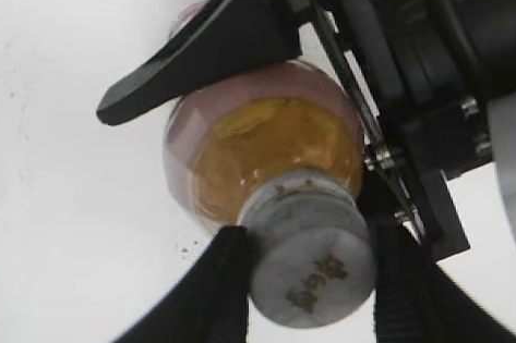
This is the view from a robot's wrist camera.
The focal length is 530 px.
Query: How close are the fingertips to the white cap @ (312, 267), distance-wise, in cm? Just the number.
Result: 0.6
